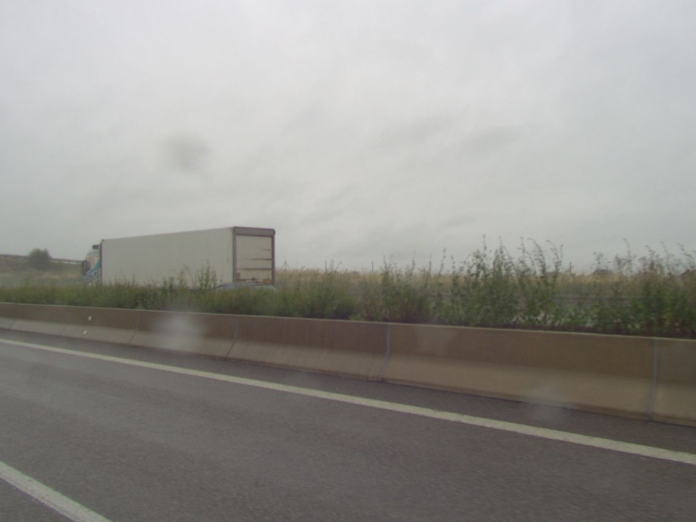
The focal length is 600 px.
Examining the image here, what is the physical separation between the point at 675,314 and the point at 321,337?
493cm

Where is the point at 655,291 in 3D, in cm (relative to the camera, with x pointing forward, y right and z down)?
(689, 358, 35)

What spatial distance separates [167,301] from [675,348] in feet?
35.6

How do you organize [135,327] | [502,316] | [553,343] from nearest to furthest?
[553,343]
[502,316]
[135,327]

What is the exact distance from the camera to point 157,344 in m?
12.3

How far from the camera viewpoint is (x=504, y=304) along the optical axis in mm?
8376

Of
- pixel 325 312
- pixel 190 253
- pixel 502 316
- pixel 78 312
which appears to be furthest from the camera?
pixel 190 253

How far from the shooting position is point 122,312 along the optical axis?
44.2ft

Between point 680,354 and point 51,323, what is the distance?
15.1 m

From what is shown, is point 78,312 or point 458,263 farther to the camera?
point 78,312

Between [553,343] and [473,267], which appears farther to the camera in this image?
[473,267]

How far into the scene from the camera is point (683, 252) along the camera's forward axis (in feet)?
23.6

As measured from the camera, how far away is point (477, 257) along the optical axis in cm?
837

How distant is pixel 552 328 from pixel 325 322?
3.81 meters

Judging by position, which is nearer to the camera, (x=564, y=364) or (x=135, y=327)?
(x=564, y=364)

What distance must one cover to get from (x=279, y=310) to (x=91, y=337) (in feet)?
19.9

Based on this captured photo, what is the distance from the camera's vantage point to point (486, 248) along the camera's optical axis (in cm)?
840

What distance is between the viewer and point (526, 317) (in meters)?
8.60

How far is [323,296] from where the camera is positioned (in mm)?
10331

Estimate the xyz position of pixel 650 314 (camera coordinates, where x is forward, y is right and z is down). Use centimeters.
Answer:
(692, 353, 61)

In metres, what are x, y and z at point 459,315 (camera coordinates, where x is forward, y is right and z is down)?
(8.72, 1.64, 0.78)

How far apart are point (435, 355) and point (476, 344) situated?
0.63 meters

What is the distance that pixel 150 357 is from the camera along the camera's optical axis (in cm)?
1160
